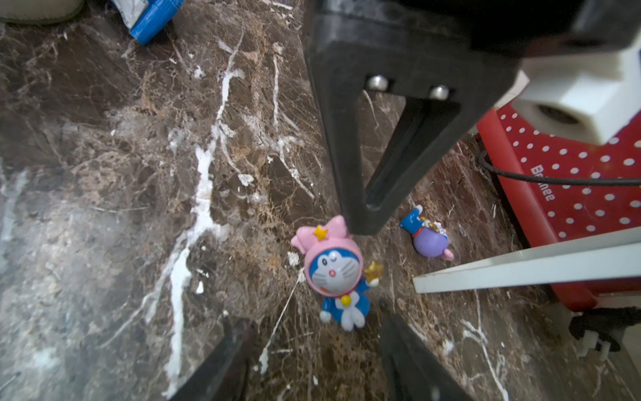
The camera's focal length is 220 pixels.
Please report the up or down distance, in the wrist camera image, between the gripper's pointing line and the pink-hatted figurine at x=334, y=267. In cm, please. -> Approximately 1.5 cm up.
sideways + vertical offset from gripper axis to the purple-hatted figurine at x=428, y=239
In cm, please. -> The gripper should go 9.1 cm right and 2.6 cm down.
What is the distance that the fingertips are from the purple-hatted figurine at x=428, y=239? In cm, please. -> About 13.4 cm from the purple-hatted figurine at x=428, y=239.
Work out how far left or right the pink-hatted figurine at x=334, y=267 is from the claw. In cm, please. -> Estimate: 0.6 cm right.
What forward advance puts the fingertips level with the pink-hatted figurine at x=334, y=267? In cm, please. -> 1.6 cm along the approach axis.
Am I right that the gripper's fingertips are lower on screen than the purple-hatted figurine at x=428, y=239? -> Yes.
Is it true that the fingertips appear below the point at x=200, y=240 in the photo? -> Yes.
